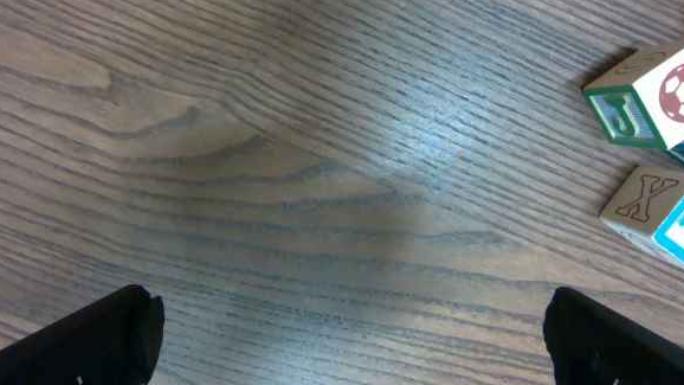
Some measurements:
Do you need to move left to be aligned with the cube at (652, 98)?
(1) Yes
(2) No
2
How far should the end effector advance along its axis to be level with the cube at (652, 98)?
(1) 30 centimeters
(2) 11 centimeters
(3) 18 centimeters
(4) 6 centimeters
4
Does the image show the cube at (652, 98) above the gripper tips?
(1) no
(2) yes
2
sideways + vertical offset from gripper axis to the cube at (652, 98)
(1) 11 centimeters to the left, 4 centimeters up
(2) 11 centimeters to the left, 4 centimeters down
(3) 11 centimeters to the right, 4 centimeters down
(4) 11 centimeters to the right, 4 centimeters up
4
